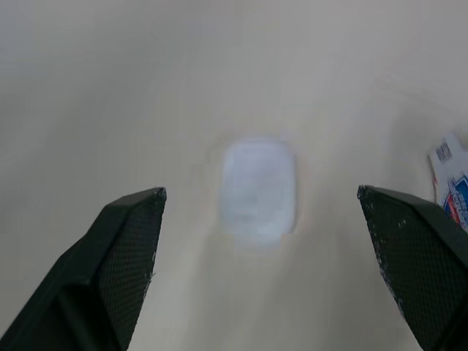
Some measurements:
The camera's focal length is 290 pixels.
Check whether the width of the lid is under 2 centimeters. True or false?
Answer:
False.
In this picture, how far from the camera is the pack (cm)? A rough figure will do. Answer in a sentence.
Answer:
The distance from the camera to the pack comes out to 13 centimeters.
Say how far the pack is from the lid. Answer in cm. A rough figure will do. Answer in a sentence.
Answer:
The 3D distance between the pack and the lid comes to 9 centimeters.
